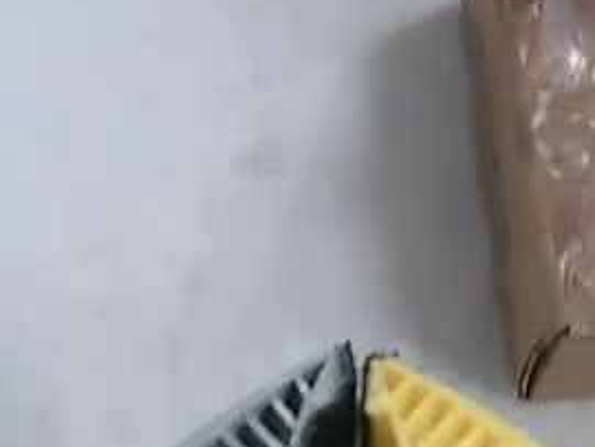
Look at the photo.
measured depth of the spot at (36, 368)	27.6 cm
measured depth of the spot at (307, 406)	11.8 cm
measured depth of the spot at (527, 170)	23.7 cm
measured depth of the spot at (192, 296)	28.4 cm
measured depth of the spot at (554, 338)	22.7 cm
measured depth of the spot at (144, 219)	29.6 cm
